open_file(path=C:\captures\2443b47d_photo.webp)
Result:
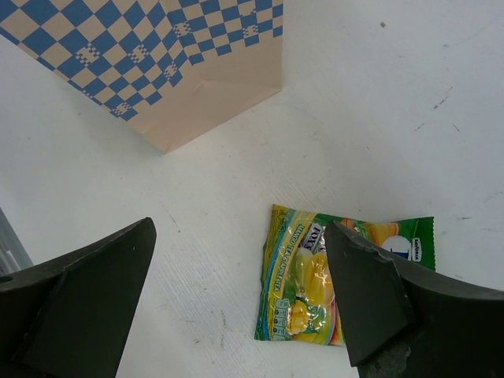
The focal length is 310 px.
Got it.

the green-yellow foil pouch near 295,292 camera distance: 297 mm.
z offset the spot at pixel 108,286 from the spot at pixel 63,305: 24 mm.
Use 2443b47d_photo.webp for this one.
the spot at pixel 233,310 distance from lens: 321 mm.
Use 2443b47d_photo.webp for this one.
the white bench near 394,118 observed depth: 339 mm.
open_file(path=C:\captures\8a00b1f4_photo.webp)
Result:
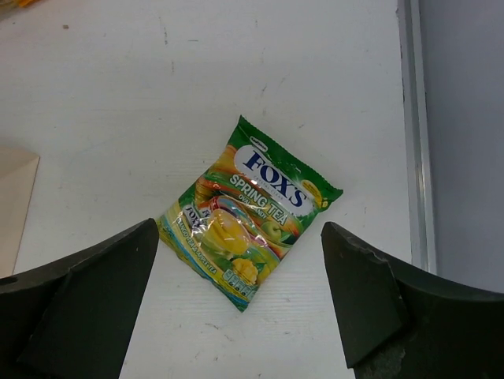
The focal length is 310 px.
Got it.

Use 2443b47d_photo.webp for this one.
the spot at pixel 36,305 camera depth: 68 mm.
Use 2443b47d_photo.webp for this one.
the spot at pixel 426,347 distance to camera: 66 mm.
